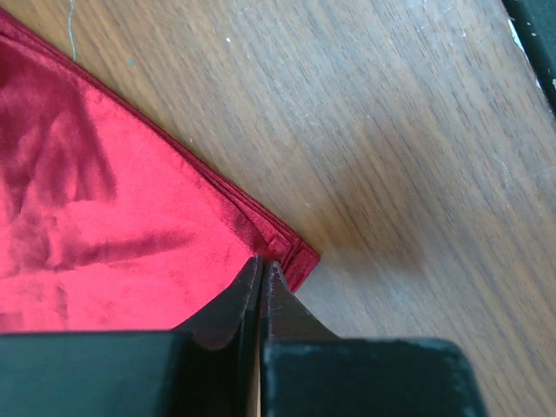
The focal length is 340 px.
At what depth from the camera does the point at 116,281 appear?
20.3 centimetres

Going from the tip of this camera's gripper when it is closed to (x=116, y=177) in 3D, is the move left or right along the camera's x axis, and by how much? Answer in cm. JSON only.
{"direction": "left", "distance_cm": 8.1}

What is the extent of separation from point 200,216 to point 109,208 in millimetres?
59

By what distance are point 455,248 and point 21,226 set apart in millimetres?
253

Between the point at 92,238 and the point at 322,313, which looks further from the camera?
the point at 92,238

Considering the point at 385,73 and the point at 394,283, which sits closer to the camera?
the point at 385,73

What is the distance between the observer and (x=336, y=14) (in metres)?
0.125

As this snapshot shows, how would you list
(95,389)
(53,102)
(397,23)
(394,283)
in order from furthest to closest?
(53,102), (394,283), (397,23), (95,389)

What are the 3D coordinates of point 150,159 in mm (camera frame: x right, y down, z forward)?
(-67, -26, 171)

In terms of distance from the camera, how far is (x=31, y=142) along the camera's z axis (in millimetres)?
194

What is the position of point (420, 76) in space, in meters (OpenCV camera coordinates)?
(0.050, -0.049, 0.123)

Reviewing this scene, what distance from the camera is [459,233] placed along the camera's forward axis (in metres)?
0.135

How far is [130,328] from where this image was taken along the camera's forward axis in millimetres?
212

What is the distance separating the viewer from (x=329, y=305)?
0.164 m

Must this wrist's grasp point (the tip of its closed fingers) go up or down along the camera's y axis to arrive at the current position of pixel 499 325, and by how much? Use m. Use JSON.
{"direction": "down", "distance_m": 0.024}

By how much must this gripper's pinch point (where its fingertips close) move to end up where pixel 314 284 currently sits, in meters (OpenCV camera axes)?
(0.023, 0.011, 0.016)

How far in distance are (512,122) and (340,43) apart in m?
0.068

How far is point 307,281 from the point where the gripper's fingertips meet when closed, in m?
0.027

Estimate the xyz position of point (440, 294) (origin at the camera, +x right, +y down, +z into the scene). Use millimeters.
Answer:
(68, 36, 145)

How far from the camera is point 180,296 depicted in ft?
0.625

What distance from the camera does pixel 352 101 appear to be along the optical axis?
0.436 feet

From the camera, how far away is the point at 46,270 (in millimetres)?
222

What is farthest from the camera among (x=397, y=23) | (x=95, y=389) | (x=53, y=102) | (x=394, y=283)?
(x=53, y=102)

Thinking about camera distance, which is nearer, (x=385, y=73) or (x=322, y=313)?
(x=385, y=73)

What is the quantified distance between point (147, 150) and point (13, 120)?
0.303ft

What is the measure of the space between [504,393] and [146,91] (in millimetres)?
215
